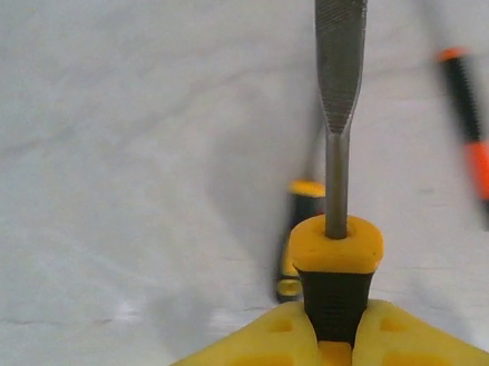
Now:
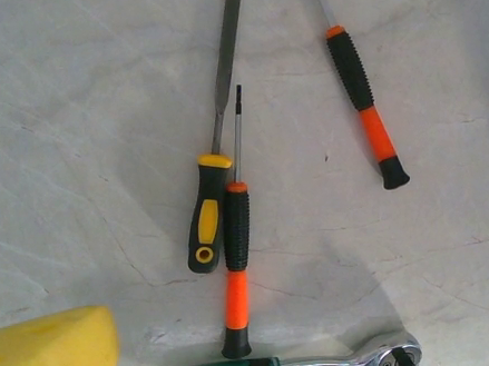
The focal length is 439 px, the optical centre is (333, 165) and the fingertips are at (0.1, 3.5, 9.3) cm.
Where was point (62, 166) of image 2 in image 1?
[156, 182]
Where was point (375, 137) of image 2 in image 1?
[485, 174]
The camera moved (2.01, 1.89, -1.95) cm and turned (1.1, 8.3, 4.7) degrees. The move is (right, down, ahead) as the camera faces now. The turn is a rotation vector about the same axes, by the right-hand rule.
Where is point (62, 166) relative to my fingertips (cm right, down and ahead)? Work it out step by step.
Same point in image 1: (156, 182)
Lens distortion: small
With the camera's turn undone = (156, 182) rotated by (-1.1, -8.3, -4.7) degrees = (79, 210)
Parallax in y = 210 − 166 = 44 px
Pixels from centre = 210 − 165 = 45 px
Depth = (focal length × move down − pixels from centre × move ahead) ÷ parallax = (439 × 1.89 − 45 × (-1.95)) ÷ 44 = (829.71 − (-87.75)) ÷ 44 = 917.46 ÷ 44 = 20.9 cm
Right of the camera = (x − centre x) × depth ÷ focal length = (62 − 333) × 20.9 ÷ 439 = -12.9 cm
Down from the camera = (y − centre y) × depth ÷ focal length = (166 − 165) × 20.9 ÷ 439 = 0.0 cm
Offset = (right, down, depth) − fingertips = (-12.9, 0.0, 20.9) − (0.1, 3.5, 9.3) = (-13.0, -3.5, 11.6) cm
Between the fingers? no
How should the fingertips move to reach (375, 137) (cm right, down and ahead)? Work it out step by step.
Same point in image 1: (485, 174)
Lens distortion: small
With the camera's turn undone = (485, 174) rotated by (-1.1, -8.3, -4.7) degrees = (417, 172)
Parallax in x = 417 − 375 = 42 px
Pixels from centre = 417 − 333 = 84 px
Depth = (focal length × move right − pixels from centre × move ahead) ÷ parallax = (439 × 2.01 − 84 × (-1.95)) ÷ 42 = (882.39 − (-163.8)) ÷ 42 = 1046.19 ÷ 42 = 24.9 cm
Right of the camera = (x − centre x) × depth ÷ focal length = (375 − 333) × 24.9 ÷ 439 = 2.4 cm
Down from the camera = (y − centre y) × depth ÷ focal length = (137 − 165) × 24.9 ÷ 439 = -1.6 cm
Offset = (right, down, depth) − fingertips = (2.4, -1.6, 24.9) − (0.1, 3.5, 9.3) = (2.3, -5.1, 15.6) cm
Between the fingers? no
